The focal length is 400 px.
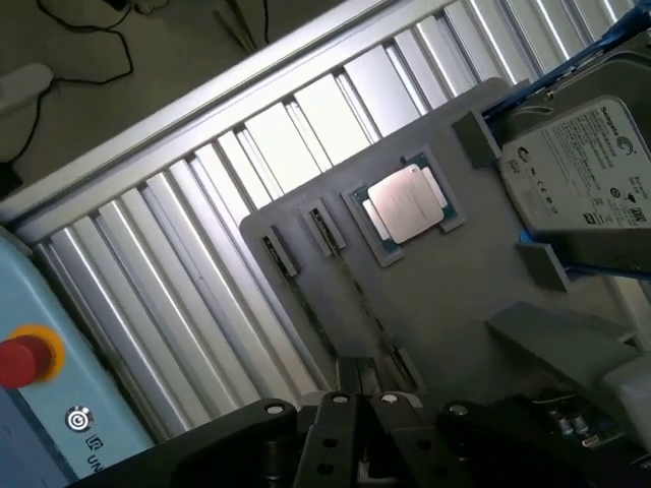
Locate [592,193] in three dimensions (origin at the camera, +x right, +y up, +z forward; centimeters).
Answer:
(12.9, 2.7, 19.1)

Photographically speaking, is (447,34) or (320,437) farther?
(447,34)

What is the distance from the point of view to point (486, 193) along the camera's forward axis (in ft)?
0.893

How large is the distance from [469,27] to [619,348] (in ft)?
0.734

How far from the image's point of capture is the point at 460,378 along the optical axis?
0.917ft

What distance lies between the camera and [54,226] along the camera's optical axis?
0.285m

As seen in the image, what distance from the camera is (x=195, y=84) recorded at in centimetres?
110.6

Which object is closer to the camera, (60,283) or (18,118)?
(60,283)

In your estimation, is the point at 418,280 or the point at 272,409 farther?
the point at 418,280

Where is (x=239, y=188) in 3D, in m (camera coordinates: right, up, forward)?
(-0.060, 0.043, 0.284)

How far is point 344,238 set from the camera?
0.274 metres

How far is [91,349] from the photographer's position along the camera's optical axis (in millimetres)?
259

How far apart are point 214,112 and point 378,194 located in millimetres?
134

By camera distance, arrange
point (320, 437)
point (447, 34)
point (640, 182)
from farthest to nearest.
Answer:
point (447, 34) → point (640, 182) → point (320, 437)

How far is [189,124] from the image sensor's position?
28.7cm

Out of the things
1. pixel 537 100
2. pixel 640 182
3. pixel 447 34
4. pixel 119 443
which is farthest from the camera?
pixel 447 34

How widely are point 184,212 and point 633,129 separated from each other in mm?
256

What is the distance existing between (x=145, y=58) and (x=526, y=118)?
1180mm

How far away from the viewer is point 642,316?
11.28 inches

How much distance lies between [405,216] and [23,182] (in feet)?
4.203

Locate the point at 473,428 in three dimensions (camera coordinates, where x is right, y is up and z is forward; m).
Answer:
(0.035, -0.043, 0.094)

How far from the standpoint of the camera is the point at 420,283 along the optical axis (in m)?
0.276

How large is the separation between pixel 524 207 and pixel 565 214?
3.8 centimetres
